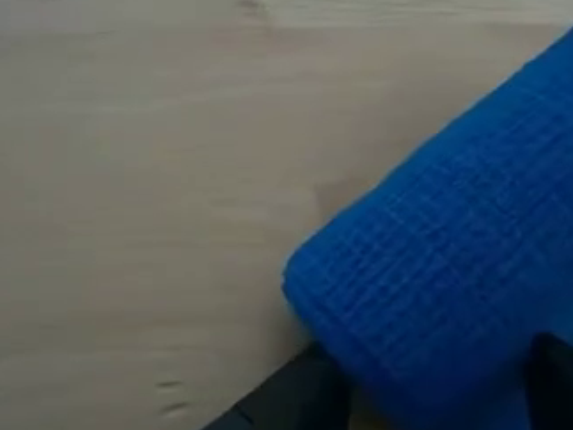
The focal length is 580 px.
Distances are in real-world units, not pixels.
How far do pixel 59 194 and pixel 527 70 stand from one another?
90 millimetres

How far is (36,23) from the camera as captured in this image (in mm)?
132

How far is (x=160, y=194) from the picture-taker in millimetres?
120

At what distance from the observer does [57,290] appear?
0.353ft

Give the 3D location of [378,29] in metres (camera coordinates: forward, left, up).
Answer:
(0.152, -0.024, 0.048)

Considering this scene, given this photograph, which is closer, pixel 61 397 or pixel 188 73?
pixel 61 397

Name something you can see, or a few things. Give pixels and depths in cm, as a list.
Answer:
- bandage (557, 217): 9.0 cm

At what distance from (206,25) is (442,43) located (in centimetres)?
6.2

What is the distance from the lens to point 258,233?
0.392 ft

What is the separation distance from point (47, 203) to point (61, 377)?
33 millimetres

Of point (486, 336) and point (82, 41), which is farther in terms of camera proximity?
point (82, 41)

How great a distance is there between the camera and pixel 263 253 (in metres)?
0.118

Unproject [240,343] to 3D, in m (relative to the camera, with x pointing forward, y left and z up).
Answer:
(0.109, 0.008, -0.024)

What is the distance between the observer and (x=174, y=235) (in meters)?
0.116

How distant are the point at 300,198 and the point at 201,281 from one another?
2.8 centimetres

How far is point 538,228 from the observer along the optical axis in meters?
0.089

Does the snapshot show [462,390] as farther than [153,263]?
No

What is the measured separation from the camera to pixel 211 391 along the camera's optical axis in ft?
0.341
